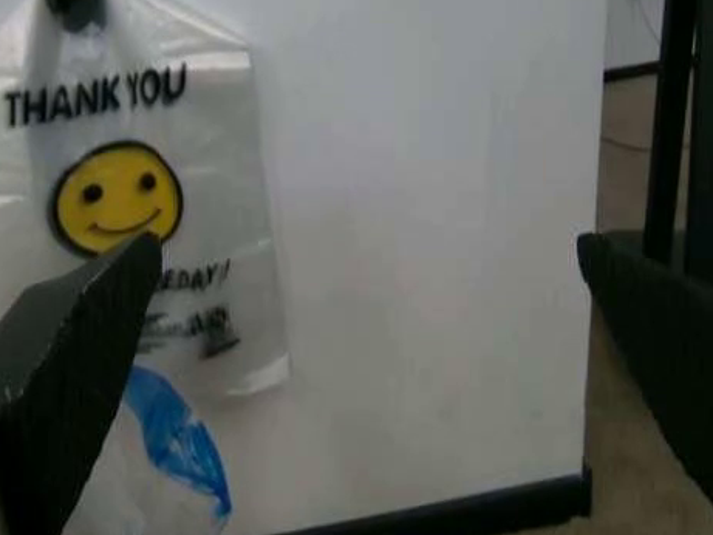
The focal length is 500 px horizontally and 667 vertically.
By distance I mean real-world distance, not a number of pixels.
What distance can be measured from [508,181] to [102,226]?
427 millimetres

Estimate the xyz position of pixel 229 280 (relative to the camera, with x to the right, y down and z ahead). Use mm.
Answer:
(-134, 10, 518)

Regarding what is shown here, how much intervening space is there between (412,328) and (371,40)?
9.70 inches

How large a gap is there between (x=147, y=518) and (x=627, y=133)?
80.80 inches

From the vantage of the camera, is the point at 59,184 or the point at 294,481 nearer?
the point at 59,184

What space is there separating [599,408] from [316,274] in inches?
21.57

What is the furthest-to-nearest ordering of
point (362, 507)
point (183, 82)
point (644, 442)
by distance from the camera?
point (644, 442)
point (362, 507)
point (183, 82)

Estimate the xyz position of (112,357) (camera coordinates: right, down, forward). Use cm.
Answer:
(-4.8, 1.3, 9.4)

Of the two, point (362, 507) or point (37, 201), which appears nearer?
point (37, 201)

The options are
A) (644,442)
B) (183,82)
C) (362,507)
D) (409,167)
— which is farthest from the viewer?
(644,442)

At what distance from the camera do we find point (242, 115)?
0.48 meters

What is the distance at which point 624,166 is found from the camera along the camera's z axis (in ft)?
5.79

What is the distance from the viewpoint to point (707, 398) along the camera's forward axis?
3.61 inches

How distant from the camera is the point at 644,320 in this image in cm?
10.6

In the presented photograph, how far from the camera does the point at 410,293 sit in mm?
577

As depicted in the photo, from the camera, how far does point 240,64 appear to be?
46.3 cm

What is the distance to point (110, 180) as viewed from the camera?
47.5 centimetres

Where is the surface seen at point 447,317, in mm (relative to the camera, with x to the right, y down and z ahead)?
(104, 43, 594)

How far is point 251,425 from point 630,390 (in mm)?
636

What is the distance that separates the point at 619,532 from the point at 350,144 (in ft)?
1.68

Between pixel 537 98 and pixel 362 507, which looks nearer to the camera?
pixel 537 98

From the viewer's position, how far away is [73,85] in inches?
17.78

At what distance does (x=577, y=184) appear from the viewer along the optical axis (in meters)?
0.57
